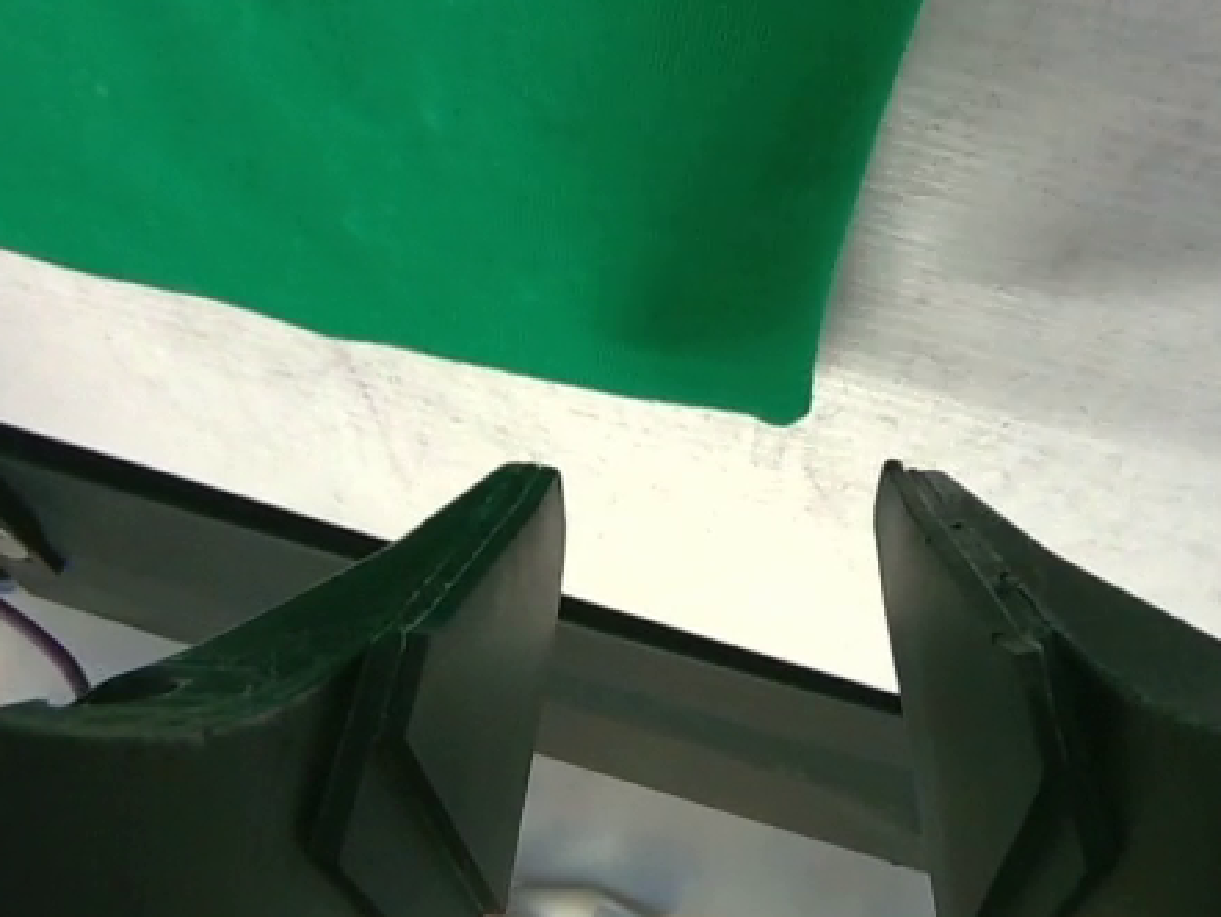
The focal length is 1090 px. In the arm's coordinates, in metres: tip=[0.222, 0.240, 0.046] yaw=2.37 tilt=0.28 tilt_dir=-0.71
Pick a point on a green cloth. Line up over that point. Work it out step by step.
Green cloth: at (440, 15)
Where the gripper would land: (758, 308)
Gap right in the picture ≈ -0.042 m
Gap up in the picture ≈ 0.047 m
Picture right, in the arm's axes = (cos(yaw), sin(yaw)) = (cos(2.37), sin(2.37)) = (-0.717, 0.697)
Picture up, in the arm's axes = (-sin(yaw), cos(yaw)) = (-0.697, -0.717)
Move = gap right × picture right + gap up × picture up = -0.042 × (-0.717, 0.697) + 0.047 × (-0.697, -0.717) = (-0.003, -0.063) m
Goal = tip + move = (0.222, 0.240) + (-0.003, -0.063) = (0.219, 0.177) m
Distance to move = √((-0.003)² + (-0.063)²) = 0.063 m
Lined up before moving (within 0.02 m)? 0.063 ≥ 0.02, so no
